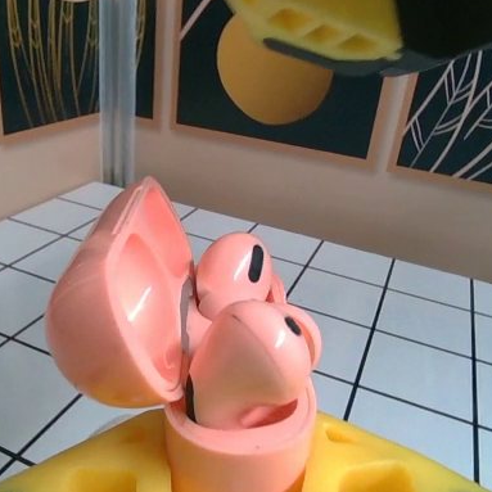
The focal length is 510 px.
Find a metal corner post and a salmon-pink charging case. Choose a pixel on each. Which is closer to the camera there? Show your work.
Metal corner post: at (114, 48), depth ≈ 79.3 cm
Salmon-pink charging case: at (123, 319), depth ≈ 6.0 cm
Compare the depths: 6.0 < 79.3
Answer: salmon-pink charging case
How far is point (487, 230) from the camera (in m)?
0.696
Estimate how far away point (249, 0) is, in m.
0.121
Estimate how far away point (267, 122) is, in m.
0.767
